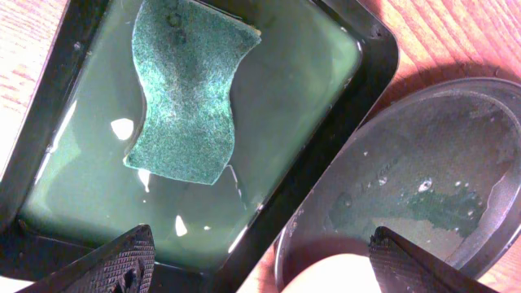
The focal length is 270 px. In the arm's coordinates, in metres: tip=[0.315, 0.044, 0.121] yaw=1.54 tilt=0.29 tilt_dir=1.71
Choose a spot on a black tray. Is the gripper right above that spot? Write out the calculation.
Black tray: at (35, 255)
Spot straight below the gripper: (218, 132)
Gap right in the picture ≈ -0.139 m
Gap up in the picture ≈ -0.081 m
Picture right, in the arm's axes = (cos(yaw), sin(yaw)) = (cos(1.54), sin(1.54)) = (0.031, 1.000)
Picture up, in the arm's axes = (-sin(yaw), cos(yaw)) = (-1.000, 0.031)
Move = gap right · picture right + gap up · picture up = -0.139 · (0.031, 1.000) + (-0.081) · (-1.000, 0.031) = (0.077, -0.142) m
New position = tip + move = (0.315, 0.044) + (0.077, -0.142) = (0.392, -0.098) m
Length of the move = √(0.077² + (-0.142)²) = 0.162 m
Lined up (within 0.02 m)? 0.162 ≥ 0.02, so no
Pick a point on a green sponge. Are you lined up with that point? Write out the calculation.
Green sponge: at (192, 43)
Spot straight below the gripper: (218, 132)
Gap right in the picture ≈ -0.013 m
Gap up in the picture ≈ 0.062 m
Picture right, in the arm's axes = (cos(yaw), sin(yaw)) = (cos(1.54), sin(1.54)) = (0.031, 1.000)
Picture up, in the arm's axes = (-sin(yaw), cos(yaw)) = (-1.000, 0.031)
Move = gap right · picture right + gap up · picture up = -0.013 · (0.031, 1.000) + 0.062 · (-1.000, 0.031) = (-0.062, -0.011) m
New position = tip + move = (0.315, 0.044) + (-0.062, -0.011) = (0.253, 0.033) m
Length of the move = √((-0.062)² + (-0.011)²) = 0.063 m
Lined up (within 0.02 m)? 0.063 ≥ 0.02, so no
